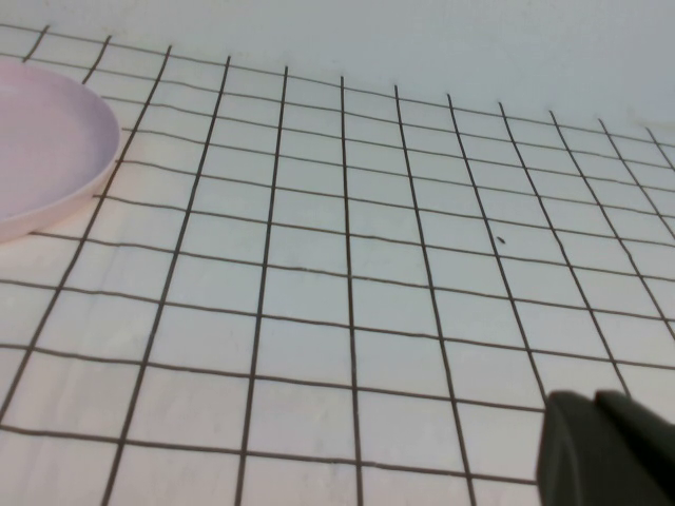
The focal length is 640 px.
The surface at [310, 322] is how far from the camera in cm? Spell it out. Thirty-six centimetres
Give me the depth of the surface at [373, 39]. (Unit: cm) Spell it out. Fifty-seven centimetres
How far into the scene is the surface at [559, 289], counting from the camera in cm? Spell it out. Forty-three centimetres
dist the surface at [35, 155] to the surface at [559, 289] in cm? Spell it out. Thirty-six centimetres
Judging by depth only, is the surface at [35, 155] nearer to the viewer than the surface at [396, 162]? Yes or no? Yes
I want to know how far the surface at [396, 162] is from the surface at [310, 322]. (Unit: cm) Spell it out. Nineteen centimetres
